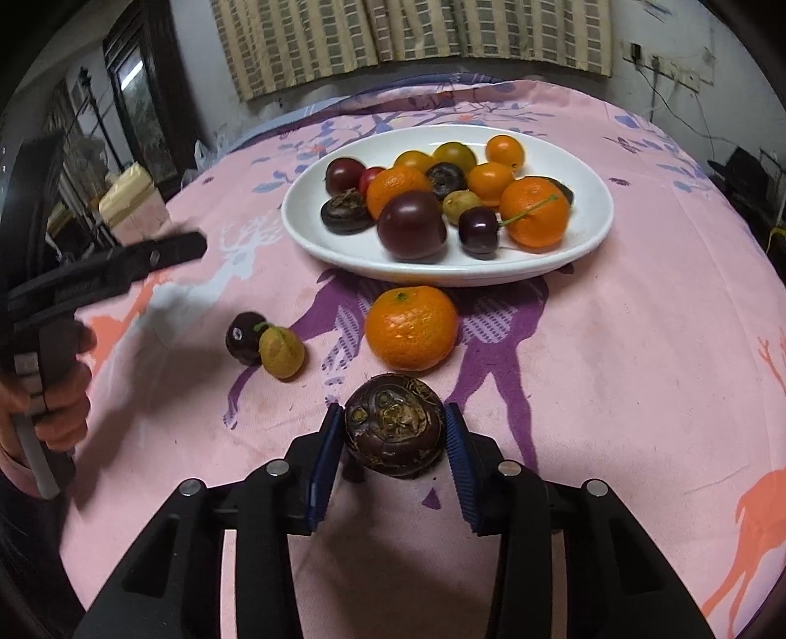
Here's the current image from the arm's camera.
Question: Sweeping across the picture rightward, which of the small yellow-brown fruit located at (282,351) or the orange located at (410,325) gets touched first?
Answer: The small yellow-brown fruit.

Question: In a horizontally flipped copy of this photo, which side would the orange located at (410,325) be on compared with the small yellow-brown fruit located at (282,351), left or right?
Answer: Left.

